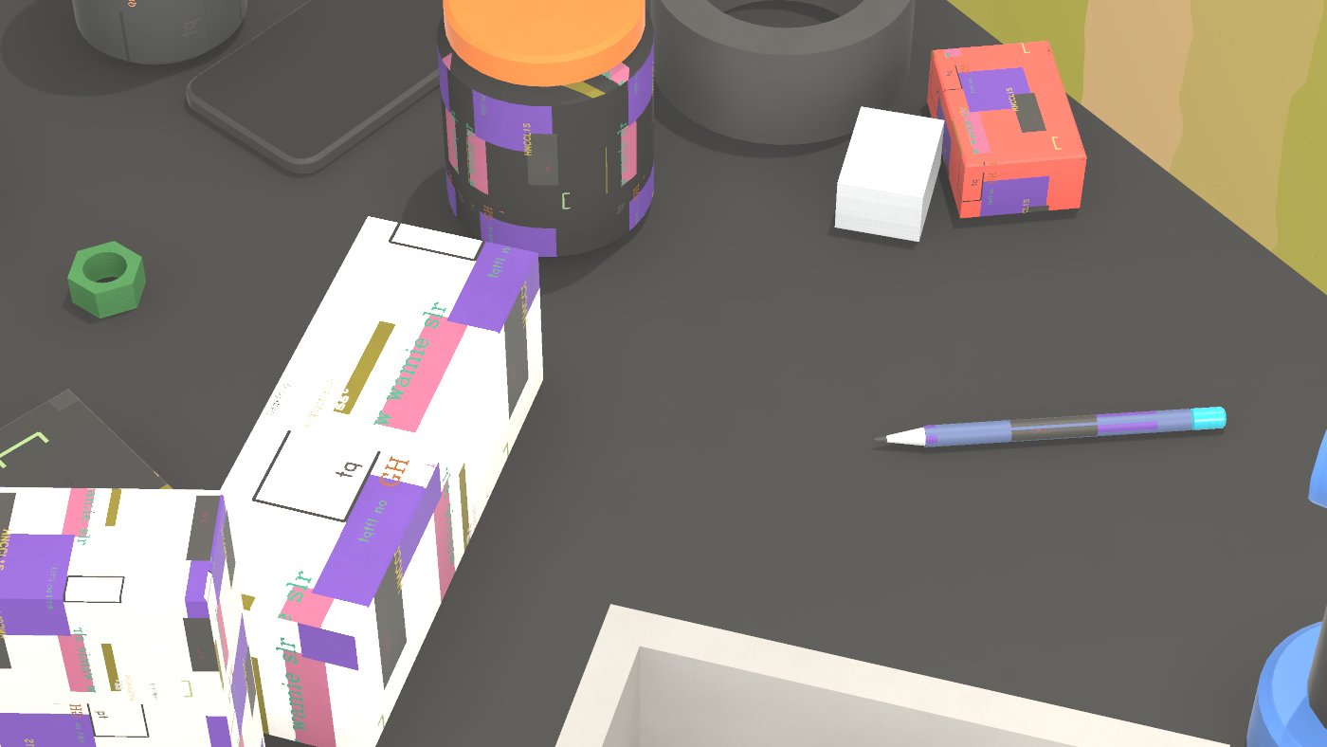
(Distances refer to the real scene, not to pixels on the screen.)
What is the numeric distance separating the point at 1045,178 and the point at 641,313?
17.0cm

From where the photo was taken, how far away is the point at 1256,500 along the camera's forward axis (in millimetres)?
1097

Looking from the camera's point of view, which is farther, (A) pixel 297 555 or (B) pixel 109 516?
(A) pixel 297 555

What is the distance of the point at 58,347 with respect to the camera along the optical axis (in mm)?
1149

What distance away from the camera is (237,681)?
2.849ft

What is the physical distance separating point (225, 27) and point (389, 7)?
7.0 cm

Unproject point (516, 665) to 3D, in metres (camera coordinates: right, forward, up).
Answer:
(-0.051, 1.044, -0.102)

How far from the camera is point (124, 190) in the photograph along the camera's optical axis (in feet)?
3.970

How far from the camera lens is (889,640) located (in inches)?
41.41

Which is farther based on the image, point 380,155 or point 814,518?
point 380,155

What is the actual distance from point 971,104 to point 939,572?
0.727ft

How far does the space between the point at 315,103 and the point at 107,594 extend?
0.454m

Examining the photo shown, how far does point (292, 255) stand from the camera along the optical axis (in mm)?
1184

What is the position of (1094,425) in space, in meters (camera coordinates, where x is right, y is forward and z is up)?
(0.159, 1.112, -0.019)

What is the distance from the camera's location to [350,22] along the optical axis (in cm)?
126.9

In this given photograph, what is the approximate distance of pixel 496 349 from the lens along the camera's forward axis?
1061 mm

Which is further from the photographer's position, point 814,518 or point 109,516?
point 814,518

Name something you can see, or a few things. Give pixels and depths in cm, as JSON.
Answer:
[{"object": "nut", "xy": [102, 267], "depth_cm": 117.1}, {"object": "box", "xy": [377, 470], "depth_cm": 101.5}]
